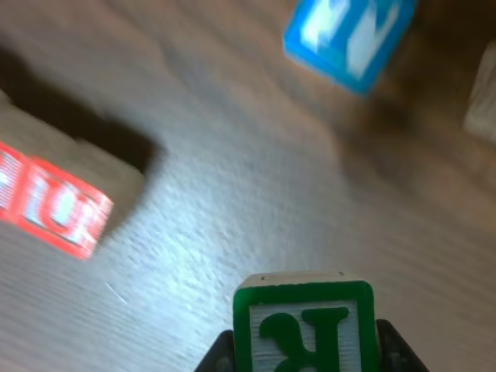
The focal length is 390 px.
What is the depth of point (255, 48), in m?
0.15
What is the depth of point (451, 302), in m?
0.18
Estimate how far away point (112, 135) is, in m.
0.16
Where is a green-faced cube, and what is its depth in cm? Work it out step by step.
Location: (304, 319)
Endpoints: (235, 353), (377, 344)
Size in pixels = √((377 - 235)² + (353 - 344)²) = 142 px
Physical size ≈ 2.9 cm
Distance from the camera = focal length · physical size / size in pixels = 390 · 2.9 / 142 = 8.0 cm
